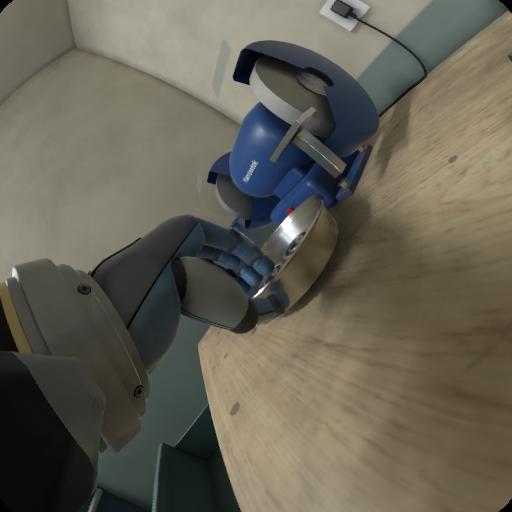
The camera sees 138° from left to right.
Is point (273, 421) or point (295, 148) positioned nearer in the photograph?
point (273, 421)

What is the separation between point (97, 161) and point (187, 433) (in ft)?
2.56

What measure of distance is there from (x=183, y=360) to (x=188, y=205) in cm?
42.3

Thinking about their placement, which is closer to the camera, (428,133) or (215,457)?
(428,133)

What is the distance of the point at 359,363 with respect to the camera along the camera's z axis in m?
0.08

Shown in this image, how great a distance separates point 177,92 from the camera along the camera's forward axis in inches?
24.72

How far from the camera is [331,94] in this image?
0.17 meters

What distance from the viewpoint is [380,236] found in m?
0.13

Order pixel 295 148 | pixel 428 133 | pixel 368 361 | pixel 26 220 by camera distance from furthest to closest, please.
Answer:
pixel 26 220 → pixel 295 148 → pixel 428 133 → pixel 368 361

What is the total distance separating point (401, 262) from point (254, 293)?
0.19 m

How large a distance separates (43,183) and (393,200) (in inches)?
34.90

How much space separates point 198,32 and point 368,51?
0.50 m

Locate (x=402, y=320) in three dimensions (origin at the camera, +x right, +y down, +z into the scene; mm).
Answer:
(66, 29, 77)

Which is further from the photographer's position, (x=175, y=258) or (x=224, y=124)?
(x=224, y=124)

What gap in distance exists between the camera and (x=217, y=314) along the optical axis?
0.277ft

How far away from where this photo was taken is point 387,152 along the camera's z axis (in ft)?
0.70

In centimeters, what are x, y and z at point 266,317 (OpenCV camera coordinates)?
(0.6, 3.3, 11.0)

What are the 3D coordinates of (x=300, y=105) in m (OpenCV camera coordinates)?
(0.045, -0.151, 0.174)

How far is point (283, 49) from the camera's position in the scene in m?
0.17

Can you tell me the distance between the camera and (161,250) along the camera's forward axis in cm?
7.7

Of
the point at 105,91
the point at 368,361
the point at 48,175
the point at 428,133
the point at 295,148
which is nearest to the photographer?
the point at 368,361

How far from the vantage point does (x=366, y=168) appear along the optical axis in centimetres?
25.0

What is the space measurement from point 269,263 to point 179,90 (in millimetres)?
878
